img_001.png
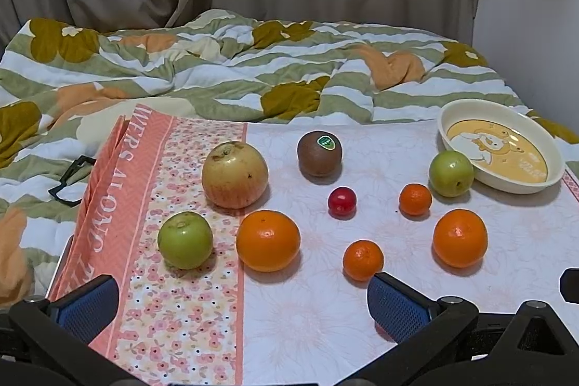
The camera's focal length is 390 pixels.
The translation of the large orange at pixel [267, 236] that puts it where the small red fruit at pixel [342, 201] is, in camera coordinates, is 0.08 m right, 0.03 m up and 0.06 m forward.
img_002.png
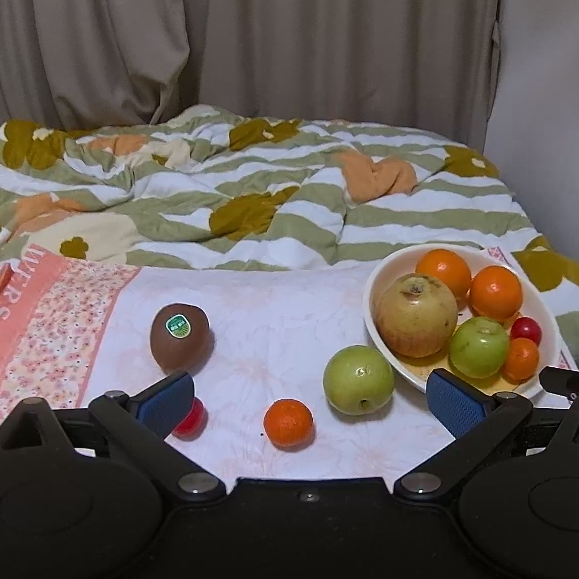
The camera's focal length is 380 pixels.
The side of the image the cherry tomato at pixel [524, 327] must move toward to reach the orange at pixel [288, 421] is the left.
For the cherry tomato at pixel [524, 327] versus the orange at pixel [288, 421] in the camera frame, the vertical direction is up.
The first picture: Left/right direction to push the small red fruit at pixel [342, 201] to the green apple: left.
